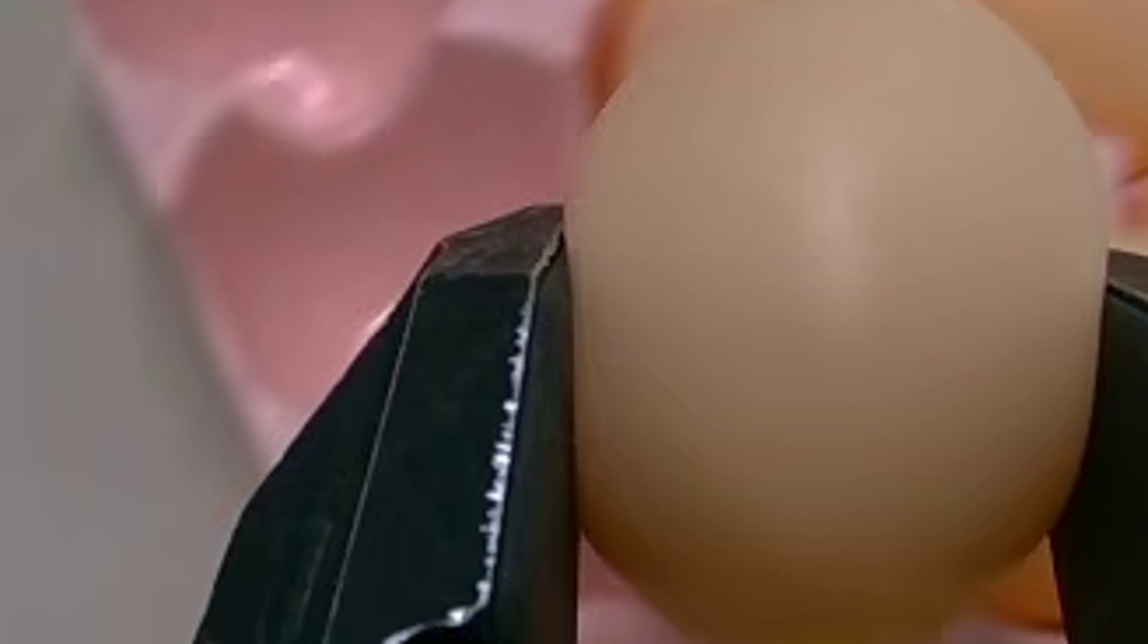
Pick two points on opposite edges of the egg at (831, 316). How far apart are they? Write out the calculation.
Real size ≈ 3.2 cm
Opposite edges: (575, 316), (1097, 316)
Size in the image = 1097 − 575 = 522 px
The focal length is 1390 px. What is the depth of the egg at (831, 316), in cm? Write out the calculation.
Distance from the camera = focal length × real size ÷ size in the image = 1390 × 3.2 ÷ 522 = 8.5 cm
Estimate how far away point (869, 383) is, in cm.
7.9
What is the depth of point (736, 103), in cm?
8.7
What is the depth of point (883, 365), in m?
0.079
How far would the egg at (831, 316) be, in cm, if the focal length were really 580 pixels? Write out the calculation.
Distance from the camera = focal length × real size ÷ size in the image = 580 × 3.2 ÷ 522 = 3.6 cm
